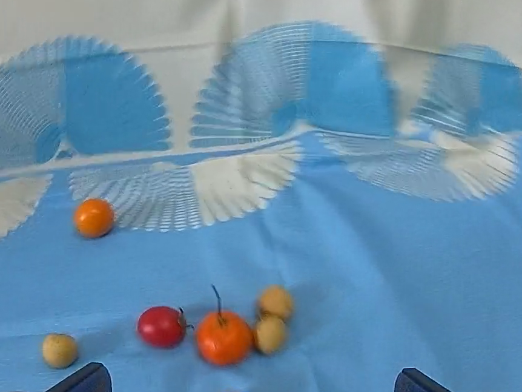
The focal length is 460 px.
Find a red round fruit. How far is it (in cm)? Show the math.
Location: (162, 326)
Opposite edges: (138, 320), (185, 332)
Span in pixels = sqrt((185 - 138)**2 + (332 - 320)**2) = 49 px
True span ~ 3.4 cm
Depth = focal length * true span / span in pixels = 460 * 3.4 / 49 = 31.9 cm
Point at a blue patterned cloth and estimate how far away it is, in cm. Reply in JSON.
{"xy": [482, 241], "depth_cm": 39.5}
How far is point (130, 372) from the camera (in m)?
0.297
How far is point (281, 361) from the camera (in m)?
0.299
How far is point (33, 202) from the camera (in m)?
0.465
